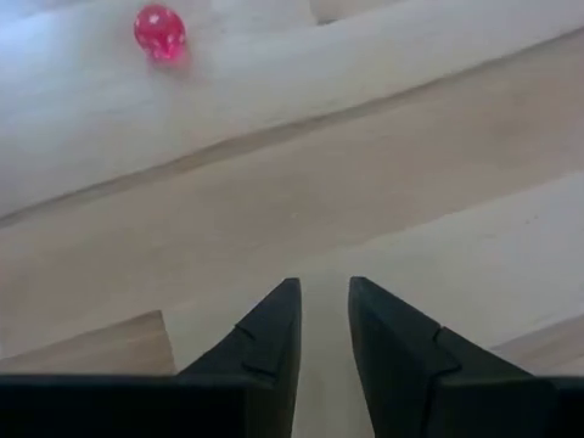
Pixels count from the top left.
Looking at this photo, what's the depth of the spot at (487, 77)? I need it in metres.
approx. 0.149 m
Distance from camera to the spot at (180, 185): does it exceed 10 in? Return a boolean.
false
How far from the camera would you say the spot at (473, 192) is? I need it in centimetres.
approx. 13.6 cm
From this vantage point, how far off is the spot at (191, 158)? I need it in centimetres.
approx. 14.2 cm
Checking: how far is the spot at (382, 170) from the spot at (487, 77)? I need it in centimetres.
approx. 5.6 cm
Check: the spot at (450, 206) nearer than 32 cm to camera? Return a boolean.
true
